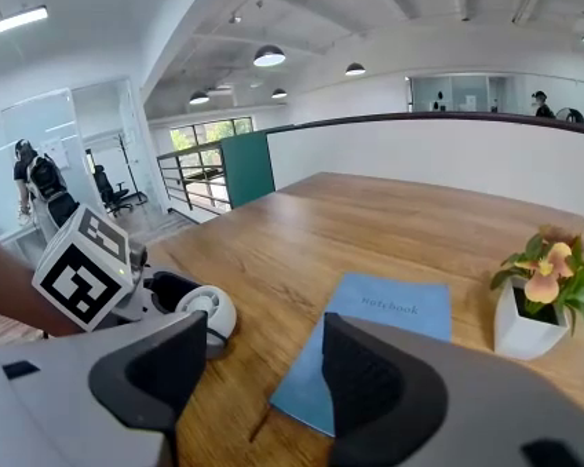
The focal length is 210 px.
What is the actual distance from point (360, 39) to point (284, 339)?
6917mm

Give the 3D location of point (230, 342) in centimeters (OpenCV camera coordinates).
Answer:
(-7.4, 13.9, 24.3)

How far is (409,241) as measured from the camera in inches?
15.36

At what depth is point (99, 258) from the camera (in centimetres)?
11.8

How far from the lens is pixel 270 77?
207.55 inches

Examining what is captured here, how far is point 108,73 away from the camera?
1823 mm

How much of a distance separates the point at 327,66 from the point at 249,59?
91.15 inches

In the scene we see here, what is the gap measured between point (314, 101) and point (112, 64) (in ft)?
18.008

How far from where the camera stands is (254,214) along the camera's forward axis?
0.592 meters

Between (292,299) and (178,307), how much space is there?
0.158 meters

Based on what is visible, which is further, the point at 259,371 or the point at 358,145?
the point at 358,145

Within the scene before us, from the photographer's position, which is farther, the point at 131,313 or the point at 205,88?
the point at 205,88

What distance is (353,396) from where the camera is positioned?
71mm

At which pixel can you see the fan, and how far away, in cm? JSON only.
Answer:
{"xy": [222, 312], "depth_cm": 22.3}

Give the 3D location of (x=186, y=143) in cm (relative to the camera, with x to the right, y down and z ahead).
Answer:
(-284.0, -241.1, 485.2)

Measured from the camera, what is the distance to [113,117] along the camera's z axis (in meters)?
3.260

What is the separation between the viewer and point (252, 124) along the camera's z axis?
5523 mm

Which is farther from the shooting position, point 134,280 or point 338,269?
point 338,269
